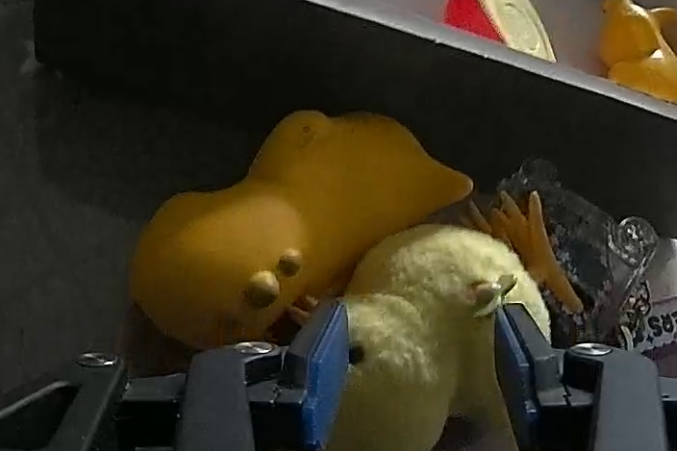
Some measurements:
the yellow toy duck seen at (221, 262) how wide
Approximately 40 mm
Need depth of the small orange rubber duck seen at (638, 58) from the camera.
Approximately 318 mm
